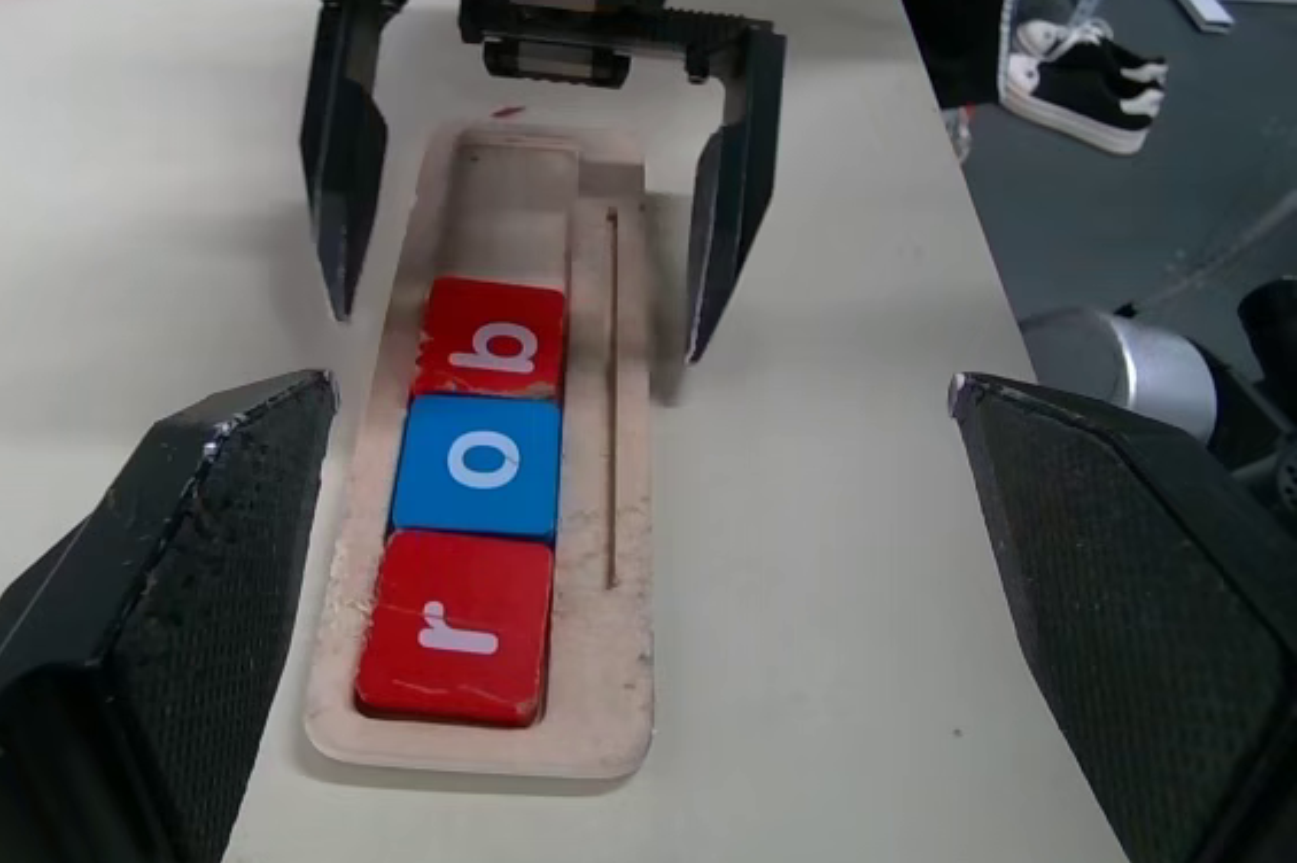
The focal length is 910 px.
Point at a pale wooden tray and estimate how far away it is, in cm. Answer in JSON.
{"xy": [533, 207], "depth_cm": 23.7}
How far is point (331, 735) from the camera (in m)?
0.151
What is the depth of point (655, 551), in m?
0.180
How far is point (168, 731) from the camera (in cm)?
6.4
